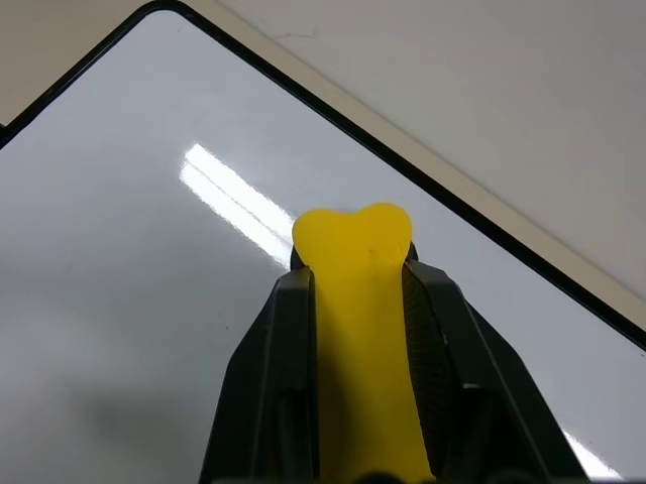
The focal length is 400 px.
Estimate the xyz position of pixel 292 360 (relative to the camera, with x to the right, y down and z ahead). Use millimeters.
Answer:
(-4, 19, 64)

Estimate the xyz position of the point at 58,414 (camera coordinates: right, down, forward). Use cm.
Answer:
(-6.9, 4.6, 10.4)

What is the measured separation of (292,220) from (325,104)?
0.043m

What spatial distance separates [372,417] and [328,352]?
0.057 feet

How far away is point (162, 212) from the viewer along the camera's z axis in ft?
0.397

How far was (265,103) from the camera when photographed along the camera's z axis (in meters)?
0.131

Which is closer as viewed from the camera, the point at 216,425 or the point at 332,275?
the point at 216,425

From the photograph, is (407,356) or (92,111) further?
(92,111)

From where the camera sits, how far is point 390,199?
12.3 centimetres

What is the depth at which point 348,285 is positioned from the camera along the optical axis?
0.098 m

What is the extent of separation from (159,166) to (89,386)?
0.066 m

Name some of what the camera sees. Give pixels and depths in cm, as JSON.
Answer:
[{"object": "yellow eraser", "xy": [353, 304], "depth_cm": 9.6}]

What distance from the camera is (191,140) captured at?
0.126 meters

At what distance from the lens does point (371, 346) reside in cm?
9.3

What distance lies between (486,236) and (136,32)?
0.134 meters

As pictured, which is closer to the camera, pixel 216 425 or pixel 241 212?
pixel 216 425

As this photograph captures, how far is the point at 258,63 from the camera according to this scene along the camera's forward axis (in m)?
0.136

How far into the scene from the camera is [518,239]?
123 millimetres
